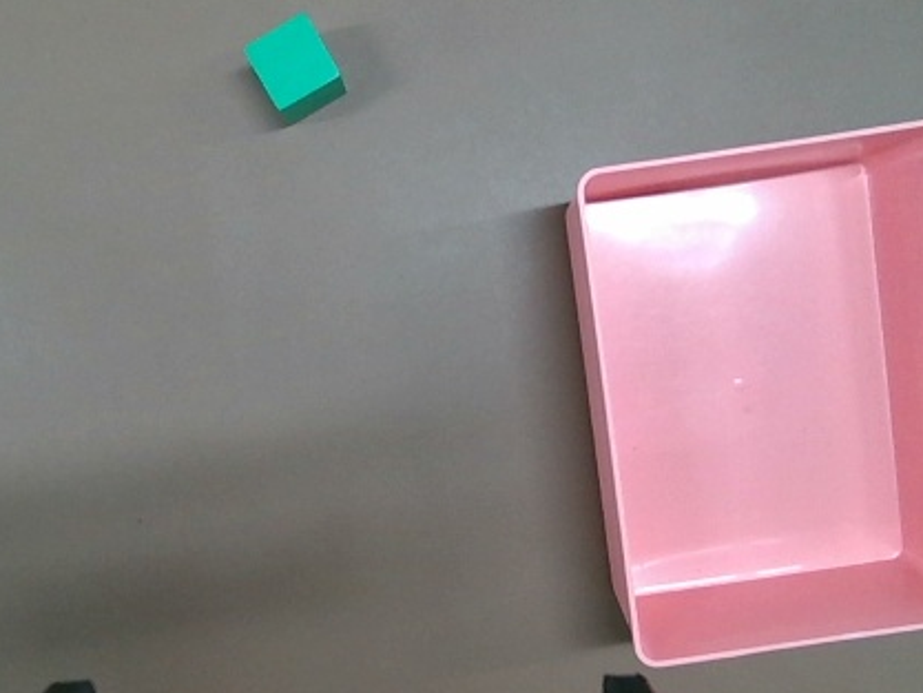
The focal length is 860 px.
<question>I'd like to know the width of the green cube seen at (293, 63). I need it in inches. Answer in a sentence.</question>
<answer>I'd say 1.9 inches.</answer>
